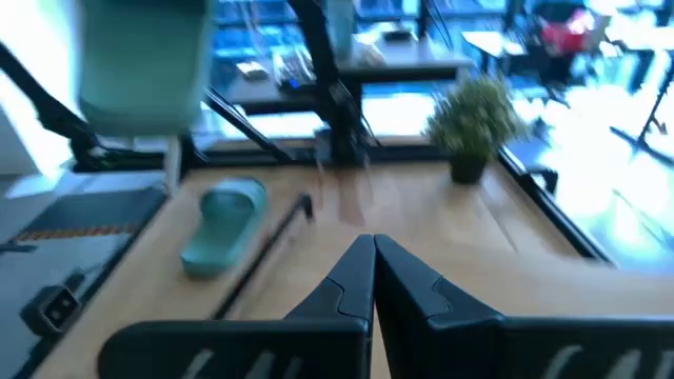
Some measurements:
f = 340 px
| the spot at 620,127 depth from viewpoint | 320 cm |
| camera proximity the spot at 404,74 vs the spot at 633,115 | the spot at 404,74 |
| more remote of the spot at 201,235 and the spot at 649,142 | the spot at 649,142 |
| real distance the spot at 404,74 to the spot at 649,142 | 312 cm |
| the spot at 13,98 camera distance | 223 cm |
